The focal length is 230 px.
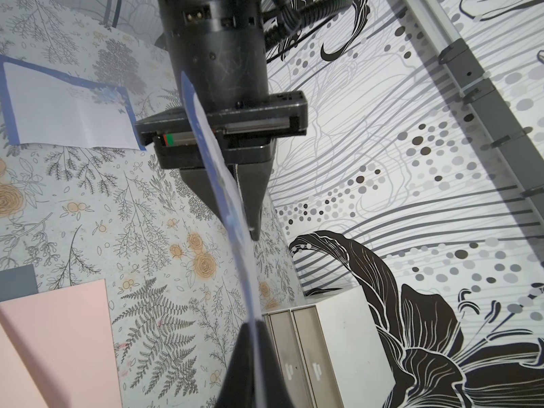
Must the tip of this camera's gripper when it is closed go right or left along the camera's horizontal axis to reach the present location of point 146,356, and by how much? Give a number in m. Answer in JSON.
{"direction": "left", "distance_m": 0.152}

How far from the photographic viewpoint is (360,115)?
49.3 centimetres

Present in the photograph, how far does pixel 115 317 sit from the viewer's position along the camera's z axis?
267 millimetres

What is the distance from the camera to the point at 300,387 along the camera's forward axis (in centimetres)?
33.2

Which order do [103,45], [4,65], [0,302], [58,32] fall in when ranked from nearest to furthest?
[0,302]
[4,65]
[58,32]
[103,45]

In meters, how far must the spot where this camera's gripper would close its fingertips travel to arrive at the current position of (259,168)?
0.080

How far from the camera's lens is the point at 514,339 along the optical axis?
380 millimetres

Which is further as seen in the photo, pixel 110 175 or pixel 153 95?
pixel 153 95

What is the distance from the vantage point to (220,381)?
13.12 inches

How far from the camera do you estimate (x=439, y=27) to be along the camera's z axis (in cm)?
37.5

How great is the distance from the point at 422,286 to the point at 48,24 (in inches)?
30.24

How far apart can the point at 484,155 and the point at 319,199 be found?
0.929ft

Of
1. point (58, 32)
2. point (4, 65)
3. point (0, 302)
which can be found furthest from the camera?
point (58, 32)

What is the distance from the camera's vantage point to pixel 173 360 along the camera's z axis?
0.298 m

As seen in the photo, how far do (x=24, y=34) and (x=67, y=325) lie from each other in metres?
0.397

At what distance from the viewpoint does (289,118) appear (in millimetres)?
119

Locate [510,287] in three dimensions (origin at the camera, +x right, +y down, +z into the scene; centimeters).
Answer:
(35.8, 11.7, 38.0)

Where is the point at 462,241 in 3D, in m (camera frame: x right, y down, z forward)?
(0.315, 0.058, 0.411)

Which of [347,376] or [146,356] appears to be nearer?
[146,356]

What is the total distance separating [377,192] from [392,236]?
0.085m

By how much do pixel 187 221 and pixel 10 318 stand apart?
232 mm

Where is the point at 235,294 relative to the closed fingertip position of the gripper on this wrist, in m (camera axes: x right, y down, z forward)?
(-0.060, 0.102, 0.314)

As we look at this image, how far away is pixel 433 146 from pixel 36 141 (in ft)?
1.983

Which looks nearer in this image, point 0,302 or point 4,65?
point 0,302

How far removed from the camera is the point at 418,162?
1.441 feet

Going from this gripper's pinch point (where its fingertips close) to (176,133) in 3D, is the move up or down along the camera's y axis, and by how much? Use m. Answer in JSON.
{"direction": "up", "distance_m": 0.088}

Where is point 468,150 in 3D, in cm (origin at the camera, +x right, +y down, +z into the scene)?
(31.4, -8.1, 39.8)
